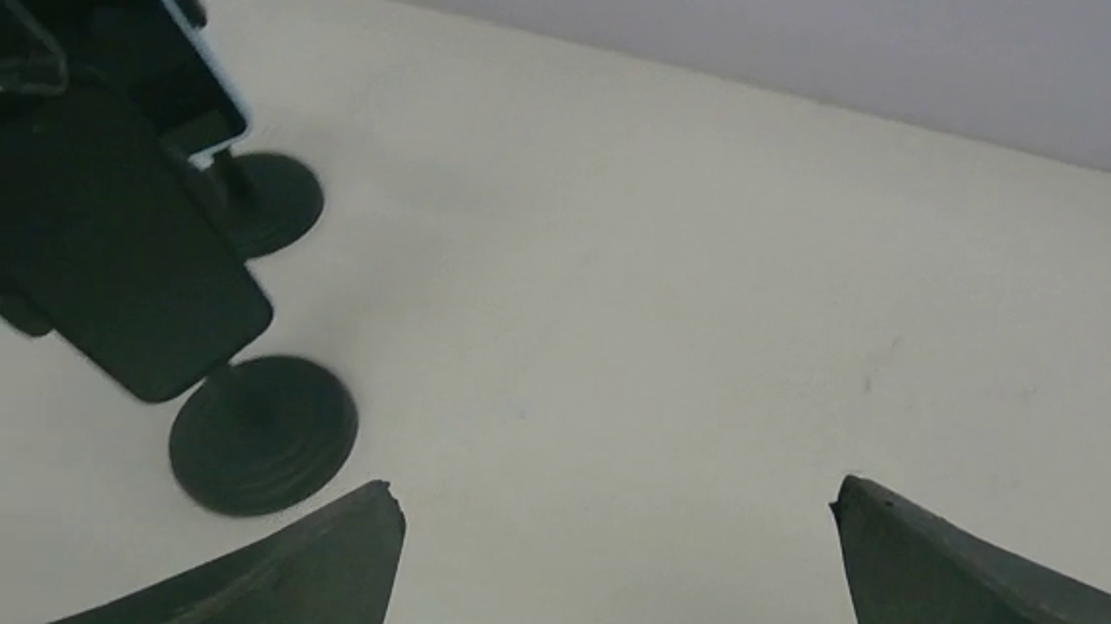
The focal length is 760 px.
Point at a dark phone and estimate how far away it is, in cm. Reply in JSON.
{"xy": [114, 250], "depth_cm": 29.4}
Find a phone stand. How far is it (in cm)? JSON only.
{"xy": [266, 431], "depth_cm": 46.1}
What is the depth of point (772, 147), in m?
0.631
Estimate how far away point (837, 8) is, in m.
0.600
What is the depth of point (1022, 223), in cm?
57.7
